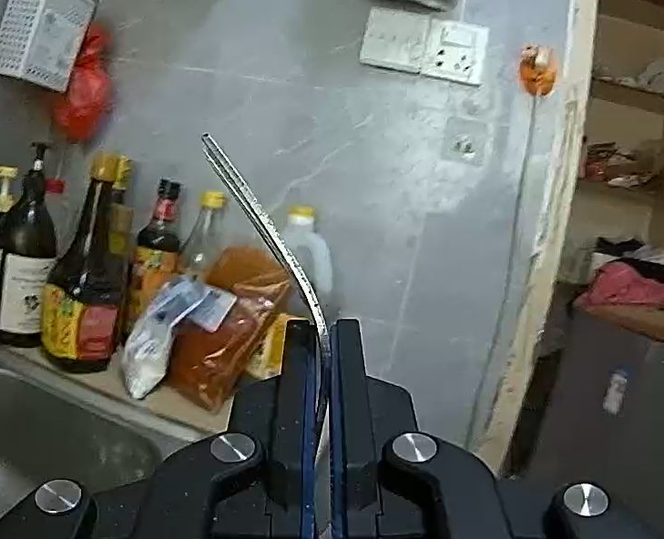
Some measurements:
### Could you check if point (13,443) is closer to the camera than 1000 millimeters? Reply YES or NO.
YES

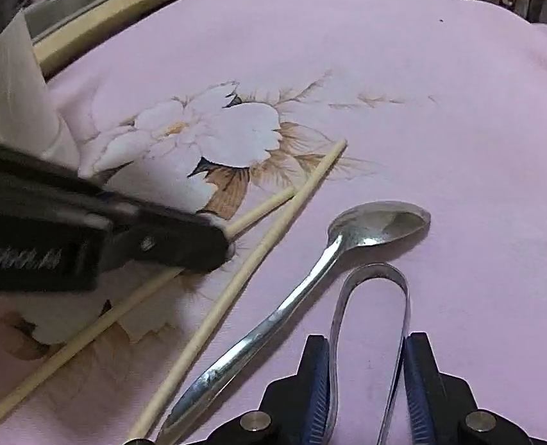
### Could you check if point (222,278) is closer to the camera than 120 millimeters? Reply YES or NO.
NO

